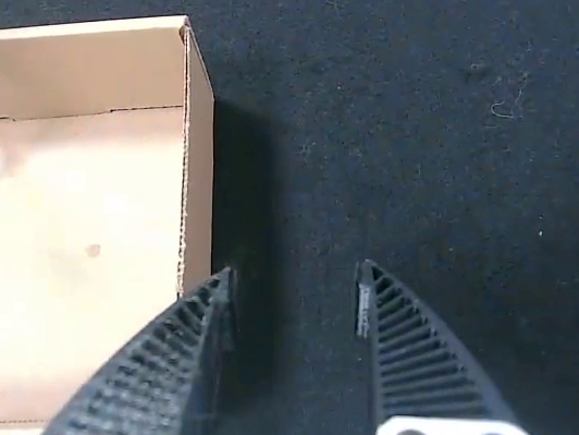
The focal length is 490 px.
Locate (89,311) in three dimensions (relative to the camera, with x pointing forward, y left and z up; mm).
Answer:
(200, 81, -38)

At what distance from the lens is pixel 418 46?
0.764ft

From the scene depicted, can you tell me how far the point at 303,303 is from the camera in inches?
7.68

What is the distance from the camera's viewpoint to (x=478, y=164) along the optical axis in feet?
0.68

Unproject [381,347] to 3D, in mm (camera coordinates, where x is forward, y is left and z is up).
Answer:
(105, -20, -28)

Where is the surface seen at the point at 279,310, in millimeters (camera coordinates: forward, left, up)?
(195, 4, -37)

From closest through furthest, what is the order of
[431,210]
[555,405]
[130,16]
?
[555,405] → [431,210] → [130,16]

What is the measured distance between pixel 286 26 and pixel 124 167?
10.5cm

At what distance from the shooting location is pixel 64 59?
20.0 centimetres

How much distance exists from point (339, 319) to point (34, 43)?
15.9 cm

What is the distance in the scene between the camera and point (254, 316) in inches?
7.68

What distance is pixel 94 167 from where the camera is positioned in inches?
8.83

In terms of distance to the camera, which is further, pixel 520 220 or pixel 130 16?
pixel 130 16

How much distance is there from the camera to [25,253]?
213 mm

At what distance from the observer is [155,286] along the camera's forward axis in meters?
0.20

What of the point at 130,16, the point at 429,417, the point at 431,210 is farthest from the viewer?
the point at 130,16

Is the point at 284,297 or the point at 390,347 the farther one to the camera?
the point at 284,297

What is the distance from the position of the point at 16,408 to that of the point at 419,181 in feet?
0.60

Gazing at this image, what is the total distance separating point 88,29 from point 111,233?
0.08 m

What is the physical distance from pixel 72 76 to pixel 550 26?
214 mm

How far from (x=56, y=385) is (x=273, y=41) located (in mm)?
180

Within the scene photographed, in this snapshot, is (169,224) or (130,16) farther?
(130,16)

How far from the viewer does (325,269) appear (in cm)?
19.9
